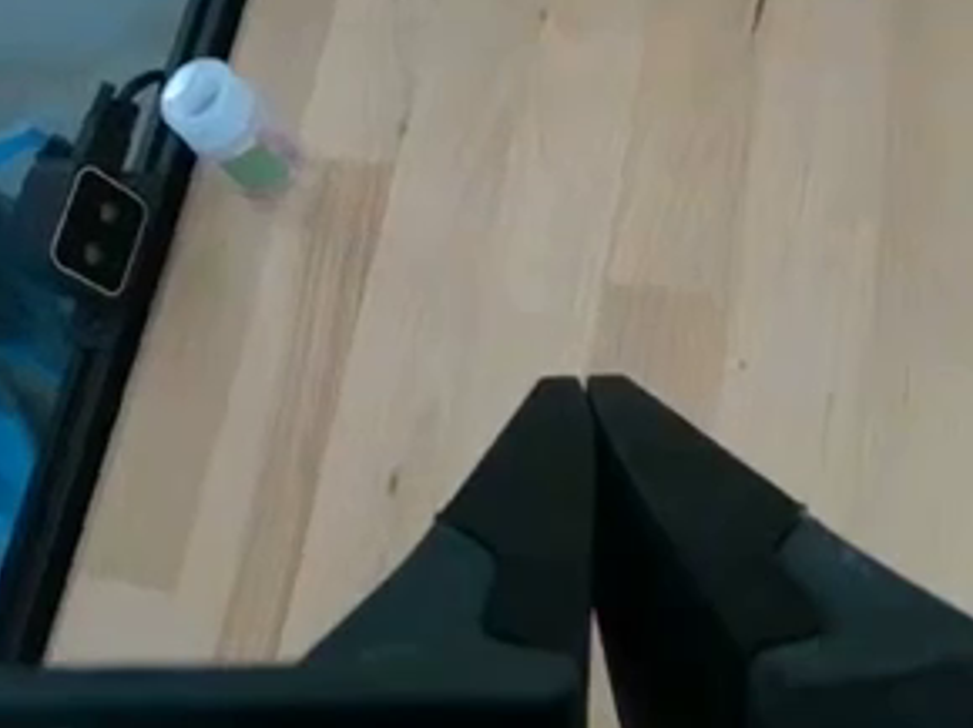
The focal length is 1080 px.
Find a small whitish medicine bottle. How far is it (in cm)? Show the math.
Position in the image: (209, 98)
Endpoints: (175, 72), (286, 184)
Size in the image = √((286 - 175)² + (184 - 72)²) = 158 px
True size ≈ 6.6 cm
Depth = focal length · true size / size in the image = 1080 · 6.6 / 158 = 45.1 cm
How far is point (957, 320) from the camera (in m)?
0.364
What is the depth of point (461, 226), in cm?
43.2
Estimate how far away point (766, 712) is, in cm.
6.1
